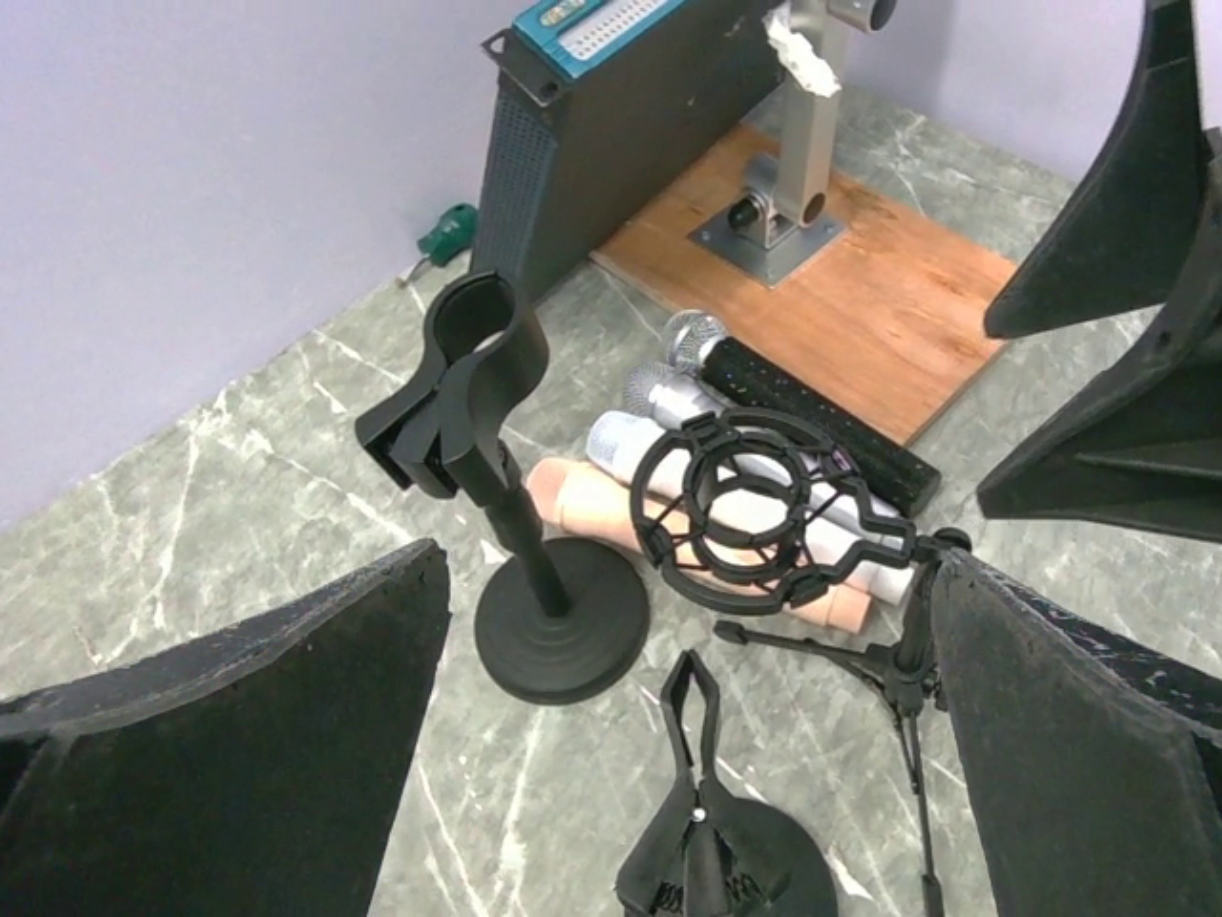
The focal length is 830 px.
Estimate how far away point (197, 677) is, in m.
0.08
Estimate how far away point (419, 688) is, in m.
0.13
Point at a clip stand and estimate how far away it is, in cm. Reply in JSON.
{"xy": [566, 612], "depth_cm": 51.0}
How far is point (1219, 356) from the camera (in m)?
0.19
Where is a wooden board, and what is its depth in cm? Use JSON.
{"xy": [869, 323], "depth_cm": 64.3}
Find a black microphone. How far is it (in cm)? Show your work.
Position in the image: (705, 352)
Endpoints: (667, 324), (932, 493)
Apparent size = √((932 − 667)² + (493 − 324)²) = 314 px
True size ≈ 22.8 cm
Depth = focal length × true size / apparent size = 830 × 22.8 / 314 = 60.3 cm
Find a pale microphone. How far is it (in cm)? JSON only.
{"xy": [604, 447], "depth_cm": 55.6}
